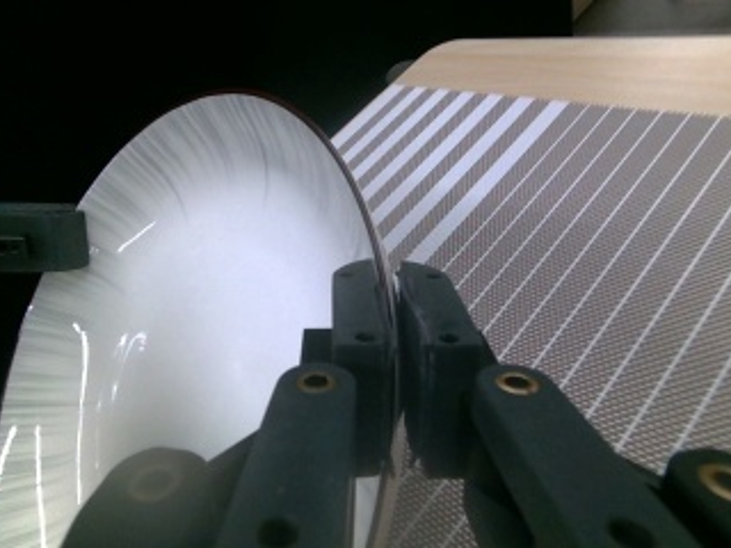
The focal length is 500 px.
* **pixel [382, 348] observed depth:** 8 cm
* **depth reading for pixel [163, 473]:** 5 cm
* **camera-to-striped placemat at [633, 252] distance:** 21 cm
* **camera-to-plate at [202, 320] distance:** 18 cm
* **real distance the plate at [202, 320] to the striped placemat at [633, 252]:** 18 cm
